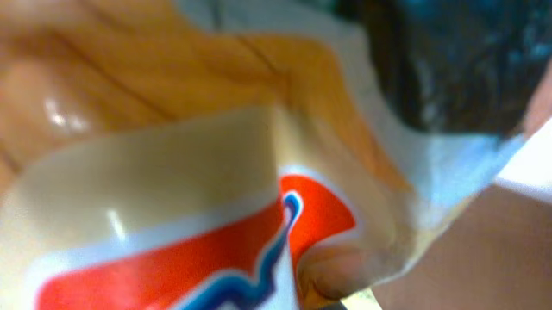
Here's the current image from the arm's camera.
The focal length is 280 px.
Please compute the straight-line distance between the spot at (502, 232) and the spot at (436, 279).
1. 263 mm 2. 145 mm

1

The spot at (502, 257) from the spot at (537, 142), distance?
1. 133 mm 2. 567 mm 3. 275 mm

3

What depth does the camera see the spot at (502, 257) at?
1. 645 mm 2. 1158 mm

1

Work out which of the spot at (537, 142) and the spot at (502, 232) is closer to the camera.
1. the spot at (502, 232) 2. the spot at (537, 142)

2

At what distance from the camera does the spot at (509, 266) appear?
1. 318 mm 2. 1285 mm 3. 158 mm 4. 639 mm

4

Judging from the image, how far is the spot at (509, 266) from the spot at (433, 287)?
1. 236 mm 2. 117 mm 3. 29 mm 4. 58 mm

1

